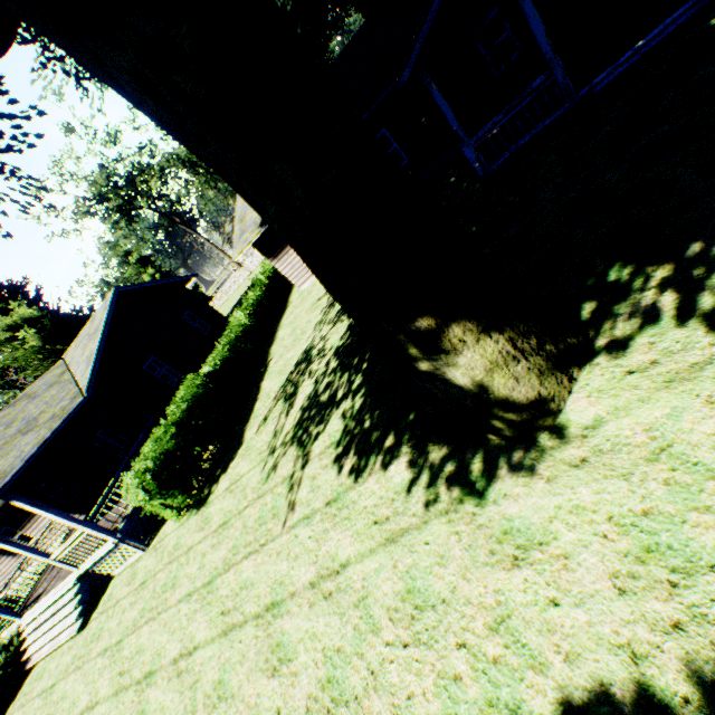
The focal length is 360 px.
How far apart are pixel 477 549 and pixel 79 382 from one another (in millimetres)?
16094

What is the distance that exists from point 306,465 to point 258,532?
1.73 metres

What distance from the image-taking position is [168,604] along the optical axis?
868 cm

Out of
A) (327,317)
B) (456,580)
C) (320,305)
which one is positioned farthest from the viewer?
(320,305)

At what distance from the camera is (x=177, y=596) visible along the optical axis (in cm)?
863

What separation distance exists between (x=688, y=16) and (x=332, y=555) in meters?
13.4

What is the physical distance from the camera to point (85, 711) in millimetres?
8398

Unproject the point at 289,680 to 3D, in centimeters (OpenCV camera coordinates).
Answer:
(-93, 445, 491)

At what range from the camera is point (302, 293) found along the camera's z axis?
62.5 ft

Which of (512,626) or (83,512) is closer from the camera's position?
(512,626)

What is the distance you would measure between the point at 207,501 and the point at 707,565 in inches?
444

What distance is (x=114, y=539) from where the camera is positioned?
11430 millimetres

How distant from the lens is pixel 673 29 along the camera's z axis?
8062 mm

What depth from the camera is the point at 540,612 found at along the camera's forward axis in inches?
134

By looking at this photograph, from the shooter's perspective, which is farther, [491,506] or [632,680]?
[491,506]

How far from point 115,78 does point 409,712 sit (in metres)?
6.55

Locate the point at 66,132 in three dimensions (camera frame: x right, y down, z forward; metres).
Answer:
(-26.43, -20.45, 32.47)

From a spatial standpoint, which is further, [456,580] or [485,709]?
[456,580]

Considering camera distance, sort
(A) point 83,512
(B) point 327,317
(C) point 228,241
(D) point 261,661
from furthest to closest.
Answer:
1. (C) point 228,241
2. (A) point 83,512
3. (B) point 327,317
4. (D) point 261,661

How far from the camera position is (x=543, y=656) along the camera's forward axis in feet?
10.5

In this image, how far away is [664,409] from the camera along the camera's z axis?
3.70m

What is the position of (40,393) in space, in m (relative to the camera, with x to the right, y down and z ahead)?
(-13.64, 1.56, 15.40)

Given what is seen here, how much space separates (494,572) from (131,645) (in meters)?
9.78
